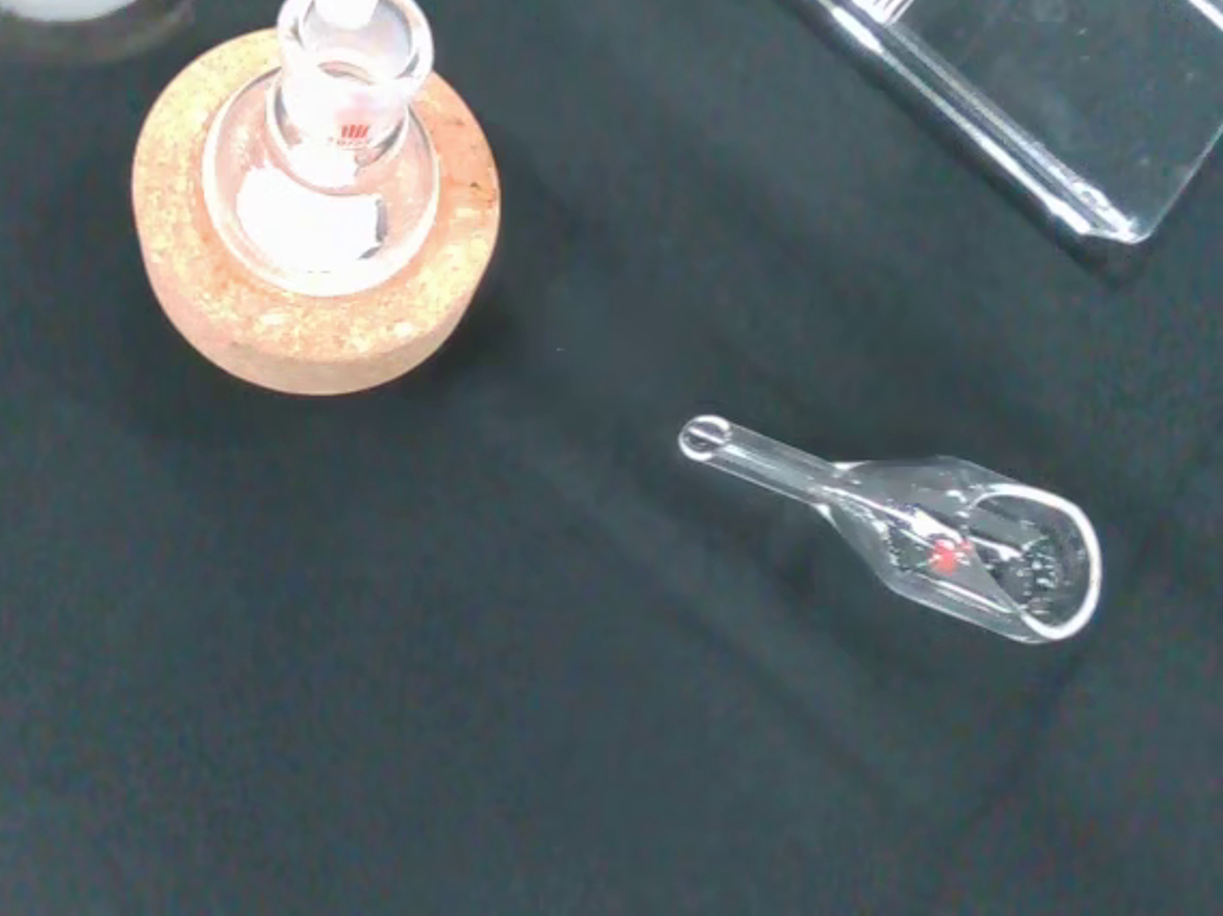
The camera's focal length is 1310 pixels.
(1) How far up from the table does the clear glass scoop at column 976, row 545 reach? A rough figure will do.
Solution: about 3 centimeters
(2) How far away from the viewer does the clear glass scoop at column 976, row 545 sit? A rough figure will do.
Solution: about 31 centimeters
